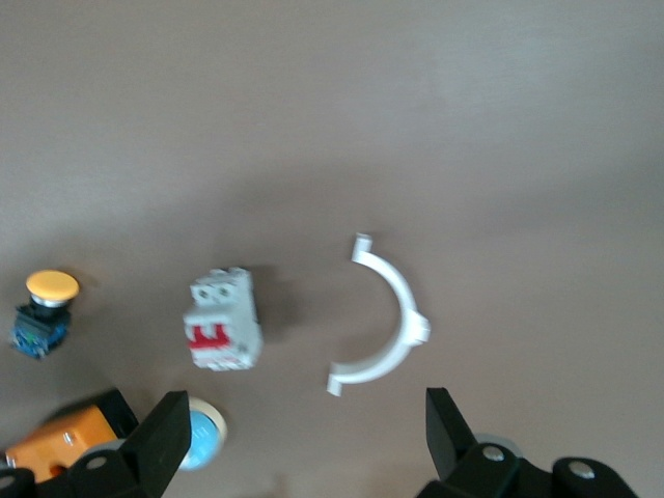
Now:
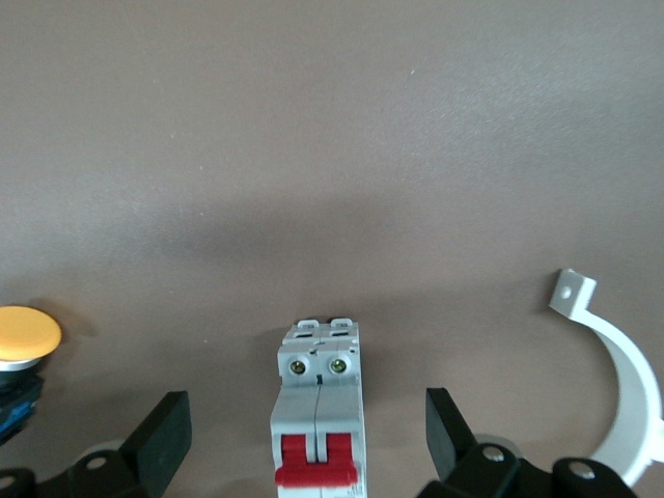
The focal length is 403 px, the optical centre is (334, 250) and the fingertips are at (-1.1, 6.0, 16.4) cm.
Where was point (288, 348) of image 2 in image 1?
[200, 284]
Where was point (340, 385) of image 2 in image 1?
[225, 302]
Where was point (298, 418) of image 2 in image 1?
[198, 315]
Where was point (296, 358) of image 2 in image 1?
[202, 289]
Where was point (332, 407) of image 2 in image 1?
[218, 311]
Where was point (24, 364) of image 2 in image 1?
[59, 304]
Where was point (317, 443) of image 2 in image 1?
[211, 329]
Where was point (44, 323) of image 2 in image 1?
[68, 280]
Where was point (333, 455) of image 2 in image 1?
[218, 334]
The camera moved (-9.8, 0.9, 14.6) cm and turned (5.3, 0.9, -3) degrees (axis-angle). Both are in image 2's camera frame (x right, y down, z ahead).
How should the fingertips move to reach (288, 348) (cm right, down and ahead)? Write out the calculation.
In image 1: (200, 284)
Lens distortion: small
With the camera's turn undone = (200, 284) rotated by (-5.3, -0.9, 3) degrees = (189, 315)
Parallax in x = 189 - 288 = -99 px
Pixels from centre = 189 - 334 = -145 px
Depth = (focal length · move right - pixels from centre · move ahead) / parallax = (403 · (-9.8) - (-145) · 14.6) / (-99) = (-3949.4 - (-2117)) / (-99) = -1832.4 / (-99) = 18.5 cm
Right of the camera = (x - centre x) · depth / focal length = (288 - 334) · 18.5 / 403 = -2.1 cm
Down from the camera = (y - centre y) · depth / focal length = (348 - 250) · 18.5 / 403 = 4.5 cm
Offset = (right, down, depth) - fingertips = (-2.1, 4.5, 18.5) - (-1.1, 6.0, 16.4) = (-1.0, -1.5, 2.1) cm
Between the fingers? no
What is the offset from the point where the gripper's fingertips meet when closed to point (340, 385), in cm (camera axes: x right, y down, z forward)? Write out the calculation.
In image 1: (225, 302)
Lens distortion: small
With the camera's turn undone = (225, 302) rotated by (-5.3, -0.9, 3) degrees = (213, 335)
Parallax in x = 213 - 340 = -127 px
Pixels from centre = 213 - 334 = -121 px
Depth = (focal length · move right - pixels from centre · move ahead) / parallax = (403 · (-9.8) - (-121) · 14.6) / (-127) = (-3949.4 - (-1766.6)) / (-127) = -2182.8 / (-127) = 17.2 cm
Right of the camera = (x - centre x) · depth / focal length = (340 - 334) · 17.2 / 403 = 0.3 cm
Down from the camera = (y - centre y) · depth / focal length = (385 - 250) · 17.2 / 403 = 5.8 cm
Offset = (right, down, depth) - fingertips = (0.3, 5.8, 17.2) - (-1.1, 6.0, 16.4) = (1.4, -0.2, 0.8) cm
Between the fingers? maybe
